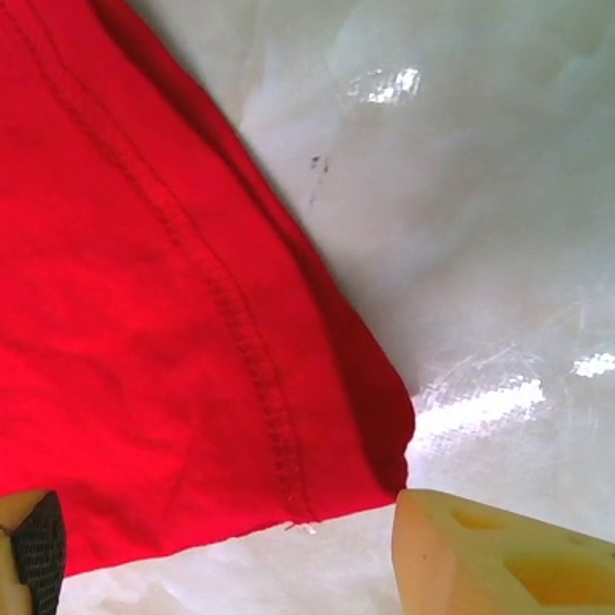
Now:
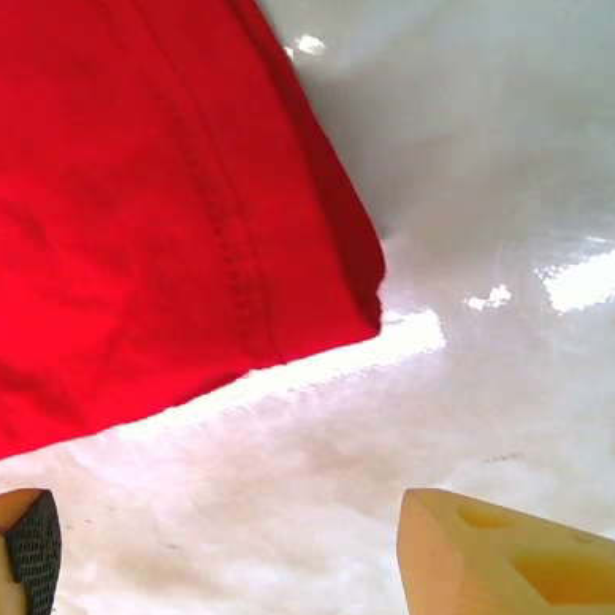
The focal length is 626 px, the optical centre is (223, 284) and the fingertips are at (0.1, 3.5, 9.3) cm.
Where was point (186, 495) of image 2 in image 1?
out of view
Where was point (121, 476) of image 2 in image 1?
[206, 609]
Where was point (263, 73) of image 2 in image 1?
[293, 265]
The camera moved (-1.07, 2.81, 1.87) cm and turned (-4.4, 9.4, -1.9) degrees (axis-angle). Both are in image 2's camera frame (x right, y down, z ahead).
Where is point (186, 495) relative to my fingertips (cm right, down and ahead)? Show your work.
Match in image 1: out of view, so can't triangulate
Estimated depth ≈ 15.8 cm
Right of the camera = (x - centre x) · depth / focal length = (186 - 223) · 15.8 / 626 = -0.9 cm
Down from the camera = (y - centre y) · depth / focal length = (495 - 284) · 15.8 / 626 = 5.3 cm
Offset = (right, down, depth) - fingertips = (-0.9, 5.3, 15.8) - (0.1, 3.5, 9.3) = (-1.0, 1.8, 6.5) cm
Between the fingers? no
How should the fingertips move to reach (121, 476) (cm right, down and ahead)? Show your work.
Match in image 1: (206, 609)
Lens distortion: small
Without the rotation = (206, 609) rotated by (4.4, -9.4, 1.9) degrees = (94, 553)
Disparity in y = 553 - 476 = 77 px
Pixels from centre = 553 - 284 = 269 px
Depth = (focal length · move down - pixels from centre · move ahead) / disparity = (626 · 2.81 - 269 · 1.87) / 77 = (1759.06 - 503.03) / 77 = 1256.03 / 77 = 16.3 cm
Right of the camera = (x - centre x) · depth / focal length = (121 - 223) · 16.3 / 626 = -2.7 cm
Down from the camera = (y - centre y) · depth / focal length = (476 - 284) · 16.3 / 626 = 5.0 cm
Offset = (right, down, depth) - fingertips = (-2.7, 5.0, 16.3) - (0.1, 3.5, 9.3) = (-2.8, 1.5, 7.0) cm
Between the fingers? no
